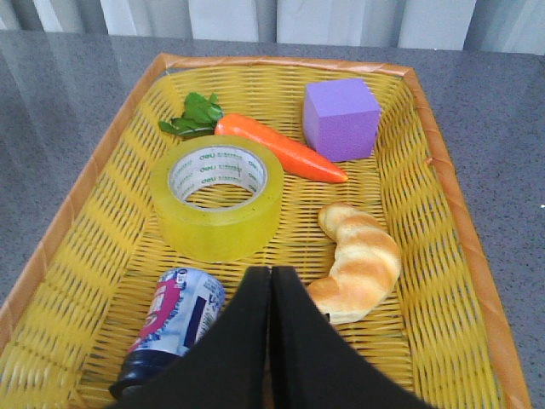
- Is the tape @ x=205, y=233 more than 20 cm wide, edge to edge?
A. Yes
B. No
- B
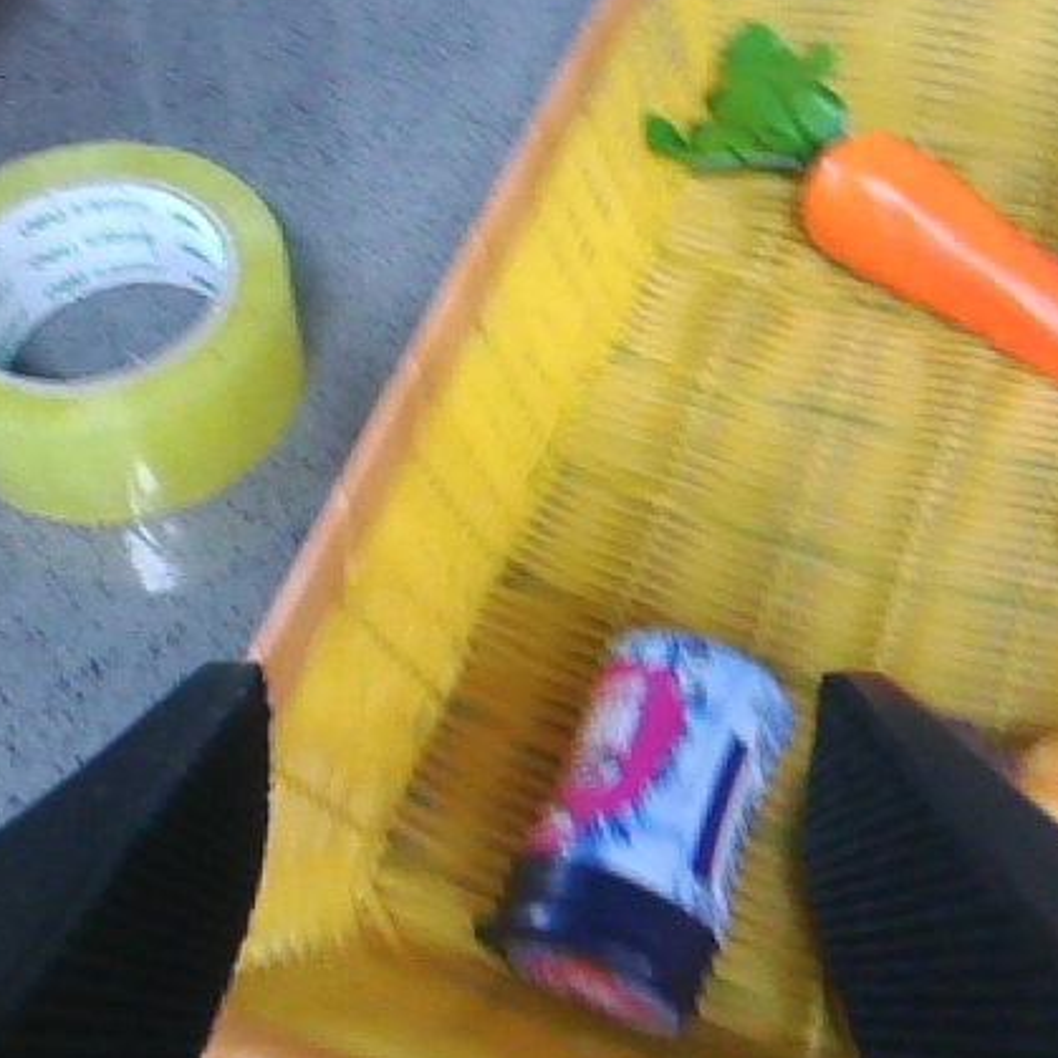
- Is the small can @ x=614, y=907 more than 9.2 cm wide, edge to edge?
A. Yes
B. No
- B
